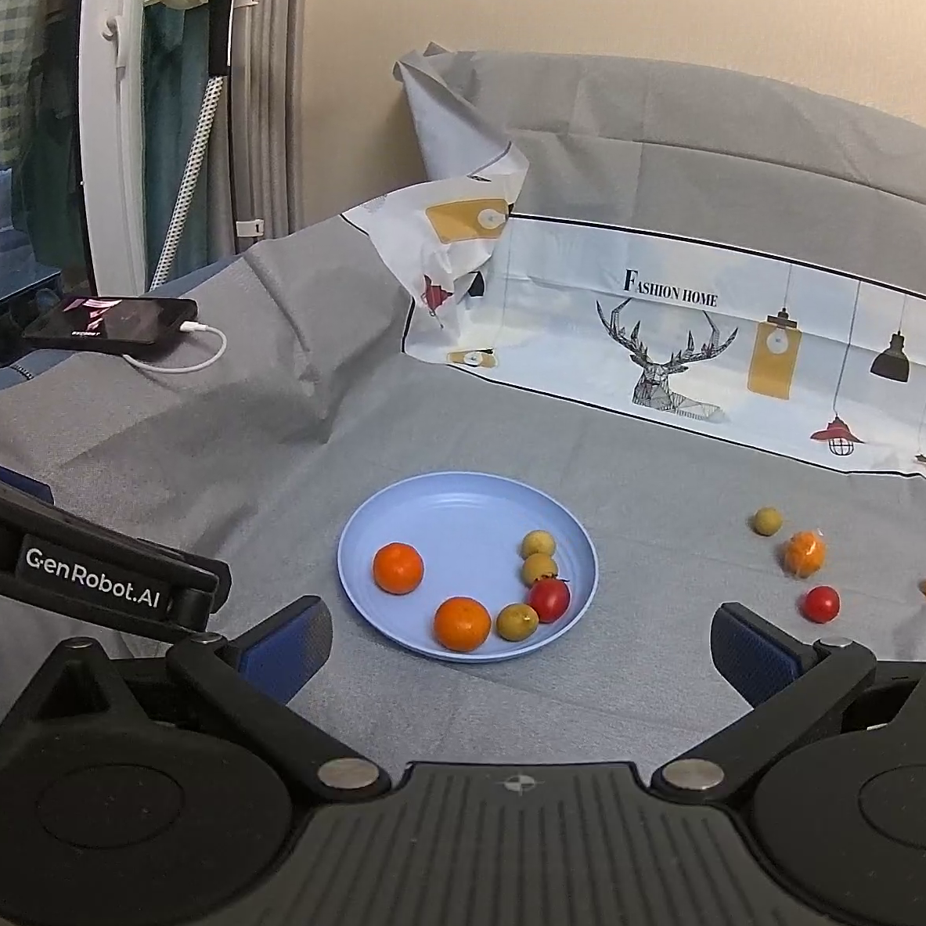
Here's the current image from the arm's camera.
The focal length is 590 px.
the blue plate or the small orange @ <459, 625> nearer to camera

The blue plate and the small orange @ <459, 625> differ in depth, and the closer of them is the small orange.

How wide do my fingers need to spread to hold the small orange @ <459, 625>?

For the small orange @ <459, 625>, the width is 1.5 in.

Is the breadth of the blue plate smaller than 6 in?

no

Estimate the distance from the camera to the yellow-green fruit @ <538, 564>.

The depth at the yellow-green fruit @ <538, 564> is 17.2 in.

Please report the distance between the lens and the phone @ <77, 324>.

Looking through the camera, the phone @ <77, 324> is about 14.4 in away.

